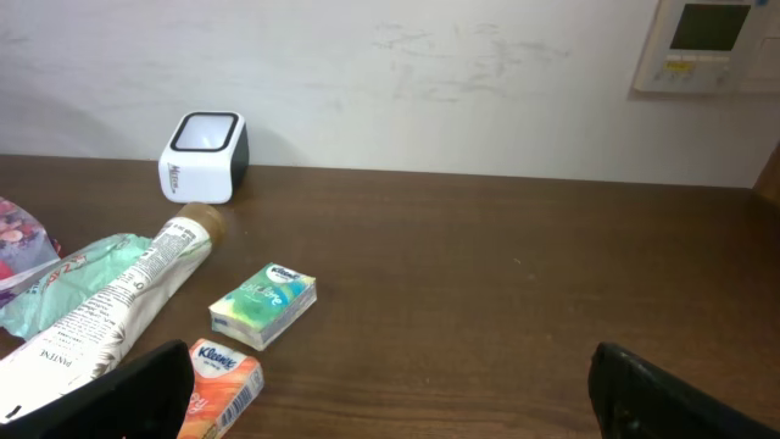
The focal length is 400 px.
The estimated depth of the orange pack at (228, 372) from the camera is 26.3 cm.
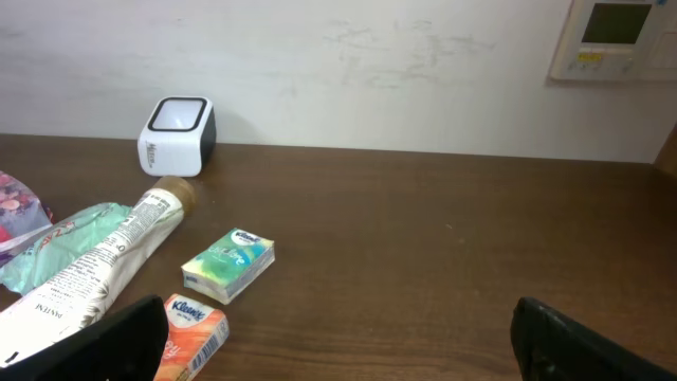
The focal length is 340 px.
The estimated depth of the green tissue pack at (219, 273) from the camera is 30.4 cm.
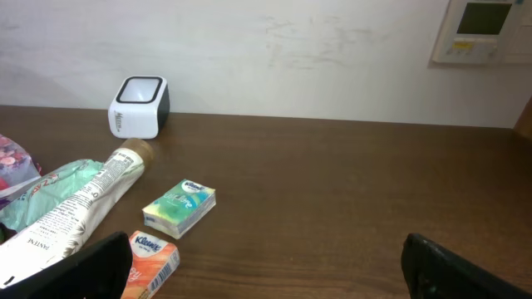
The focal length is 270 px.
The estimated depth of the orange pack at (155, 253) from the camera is 26.3 cm.
